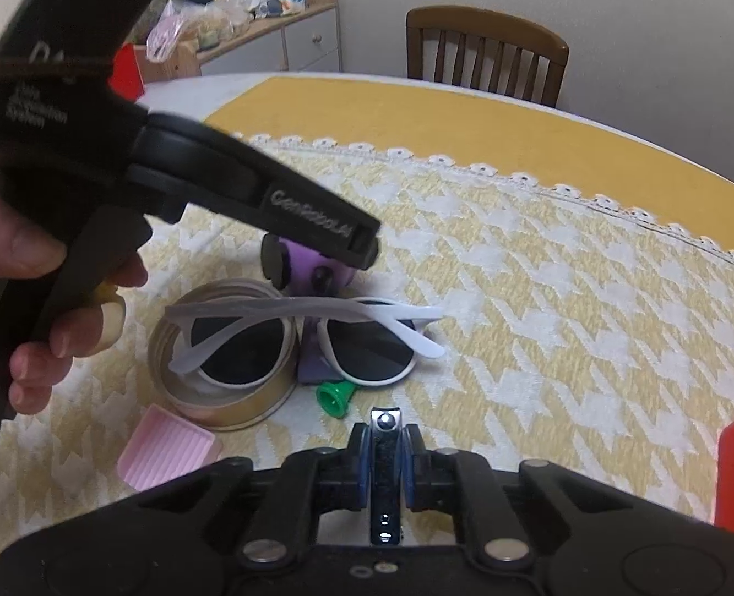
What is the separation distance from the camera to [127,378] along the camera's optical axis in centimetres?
20.1

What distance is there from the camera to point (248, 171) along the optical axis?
0.097 meters

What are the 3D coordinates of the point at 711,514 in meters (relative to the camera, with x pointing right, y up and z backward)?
(0.173, -0.104, -0.128)

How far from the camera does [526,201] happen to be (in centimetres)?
28.6

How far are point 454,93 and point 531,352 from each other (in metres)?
0.352

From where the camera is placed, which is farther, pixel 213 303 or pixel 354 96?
pixel 354 96

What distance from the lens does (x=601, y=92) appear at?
87.8 centimetres

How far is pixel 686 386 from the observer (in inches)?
6.99

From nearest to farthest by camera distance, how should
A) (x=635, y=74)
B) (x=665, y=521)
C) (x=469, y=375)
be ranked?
1. (x=665, y=521)
2. (x=469, y=375)
3. (x=635, y=74)

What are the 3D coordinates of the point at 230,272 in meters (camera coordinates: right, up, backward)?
(-0.086, 0.017, -0.249)

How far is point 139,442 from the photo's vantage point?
16.7 cm

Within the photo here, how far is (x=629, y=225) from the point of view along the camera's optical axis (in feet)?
0.883

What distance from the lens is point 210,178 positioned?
0.091 m

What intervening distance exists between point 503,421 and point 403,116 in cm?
32.2

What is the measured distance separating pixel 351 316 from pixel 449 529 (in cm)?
9.9

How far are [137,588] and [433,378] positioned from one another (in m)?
0.167

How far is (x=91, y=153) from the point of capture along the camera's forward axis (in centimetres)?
7.8

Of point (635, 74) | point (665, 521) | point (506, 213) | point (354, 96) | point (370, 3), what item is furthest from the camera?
point (370, 3)

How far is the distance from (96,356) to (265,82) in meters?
0.433

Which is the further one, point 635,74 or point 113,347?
point 635,74

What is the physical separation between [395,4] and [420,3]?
0.068m

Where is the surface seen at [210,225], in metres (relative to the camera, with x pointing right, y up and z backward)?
(-0.115, 0.055, -0.284)

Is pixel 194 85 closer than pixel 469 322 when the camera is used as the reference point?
No
